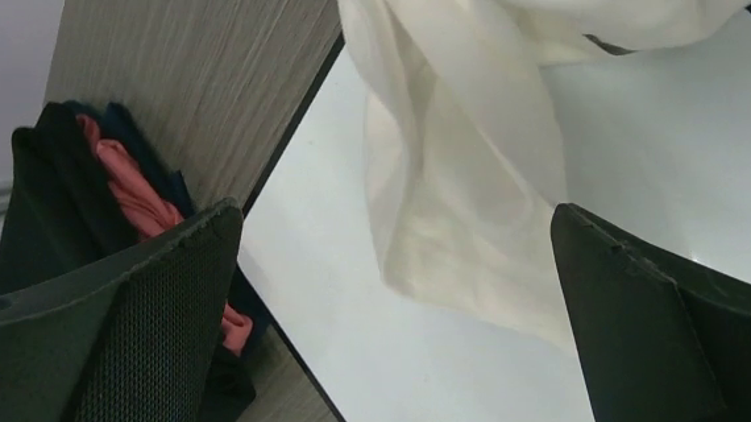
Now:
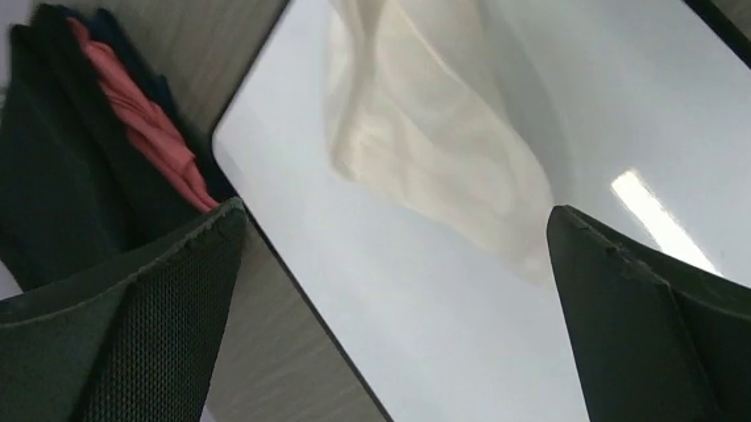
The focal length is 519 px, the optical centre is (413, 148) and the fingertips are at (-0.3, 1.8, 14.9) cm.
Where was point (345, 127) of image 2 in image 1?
[399, 234]
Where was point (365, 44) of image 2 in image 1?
[416, 129]
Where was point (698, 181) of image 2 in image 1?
out of view
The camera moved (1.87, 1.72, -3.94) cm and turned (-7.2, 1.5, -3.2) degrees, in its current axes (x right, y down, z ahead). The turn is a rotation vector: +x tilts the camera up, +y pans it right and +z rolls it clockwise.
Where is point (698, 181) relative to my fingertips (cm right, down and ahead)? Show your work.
In image 1: out of view, so can't triangulate
Estimated depth: about 20.2 cm
Right of the camera = (x - centre x) * depth / focal length = (698 - 413) * 20.2 / 519 = 11.1 cm
Down from the camera = (y - centre y) * depth / focal length = (181 - 148) * 20.2 / 519 = 1.3 cm
Offset = (right, down, depth) - fingertips = (11.1, 1.3, 20.2) - (-0.3, 1.8, 14.9) = (11.4, -0.5, 5.3) cm
Between the fingers? no
